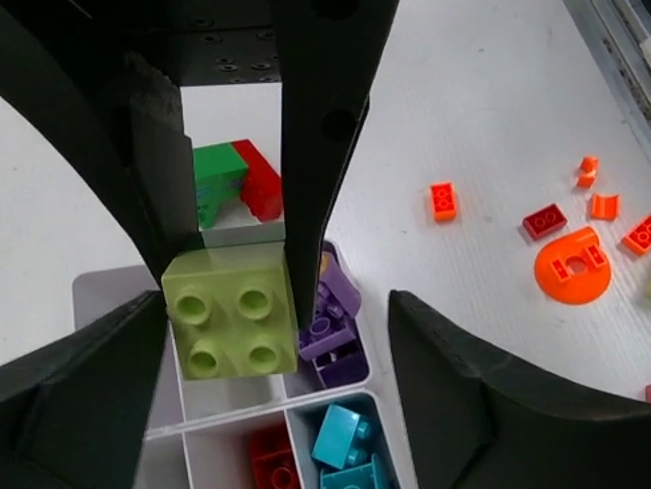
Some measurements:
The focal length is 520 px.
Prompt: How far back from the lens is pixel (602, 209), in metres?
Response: 0.369 metres.

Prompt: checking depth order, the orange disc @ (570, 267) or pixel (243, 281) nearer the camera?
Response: Pixel (243, 281).

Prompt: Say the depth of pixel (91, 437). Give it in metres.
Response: 0.093 metres.

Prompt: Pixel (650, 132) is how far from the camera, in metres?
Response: 0.387 metres.

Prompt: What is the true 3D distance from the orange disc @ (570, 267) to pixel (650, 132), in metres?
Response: 0.119 metres.

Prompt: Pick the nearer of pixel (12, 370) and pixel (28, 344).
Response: Pixel (12, 370).

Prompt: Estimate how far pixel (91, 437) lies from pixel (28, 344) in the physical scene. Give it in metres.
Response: 0.405 metres.

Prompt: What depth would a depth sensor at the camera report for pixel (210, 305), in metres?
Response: 0.129 metres.

